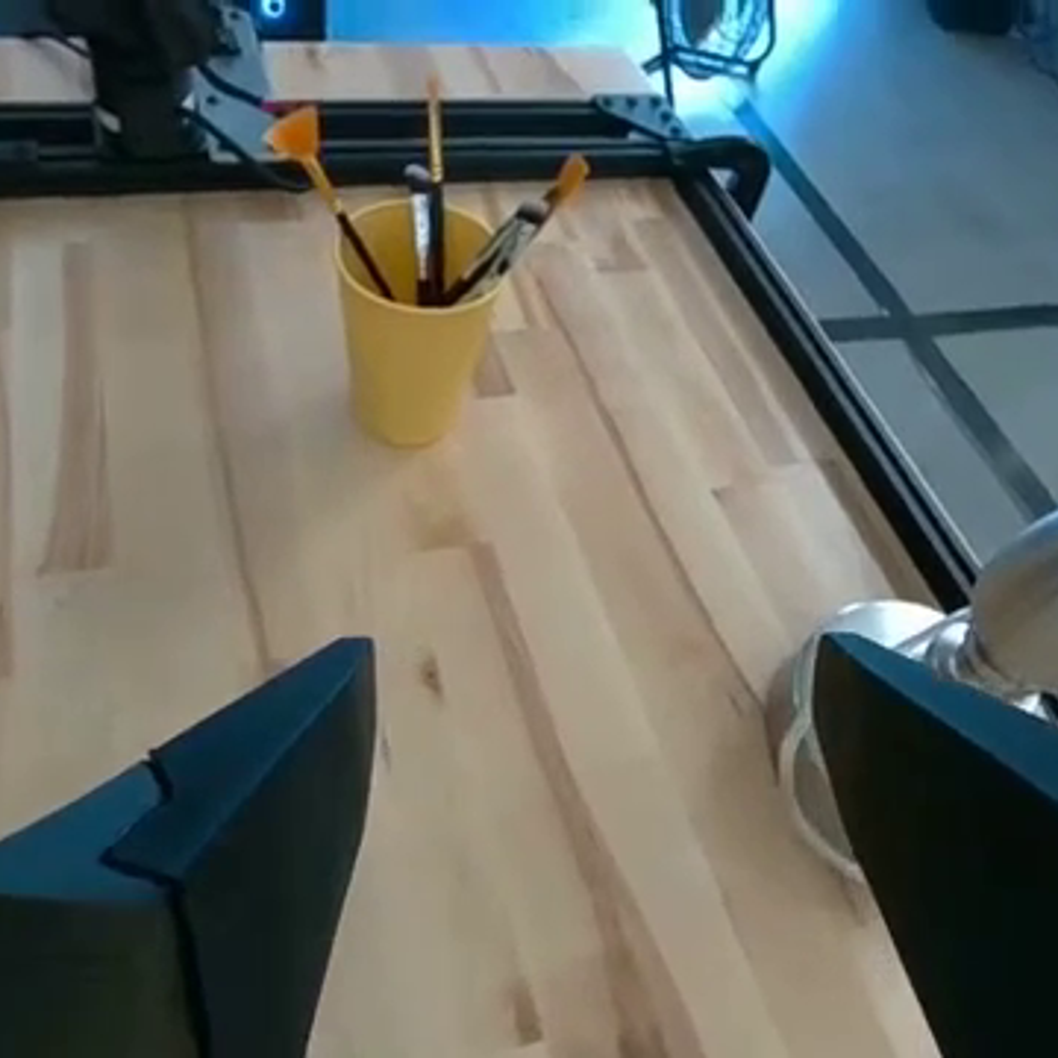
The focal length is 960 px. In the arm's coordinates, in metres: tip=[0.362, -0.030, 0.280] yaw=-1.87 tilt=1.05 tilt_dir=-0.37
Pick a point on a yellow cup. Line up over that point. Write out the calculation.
Yellow cup: at (418, 348)
Where the gripper would land: below the image
Gap right in the image ≈ -0.037 m
Gap up in the image ≈ 0.291 m
Image right, in the arm's axes = (cos(yaw), sin(yaw)) = (cos(-1.87), sin(-1.87)) = (-0.295, -0.956)
Image up, in the arm's axes = (-sin(yaw), cos(yaw)) = (0.956, -0.295)
Move = gap right × image right + gap up × image up = -0.037 × (-0.295, -0.956) + 0.291 × (0.956, -0.295) = (0.289, -0.050) m
Target = tip + move = (0.362, -0.030) + (0.289, -0.050) = (0.651, -0.080) m
Length of the move = √(0.289² + (-0.050)²) = 0.293 m
Lined up to begin with (within 0.02 m)? 0.293 ≥ 0.02, so no
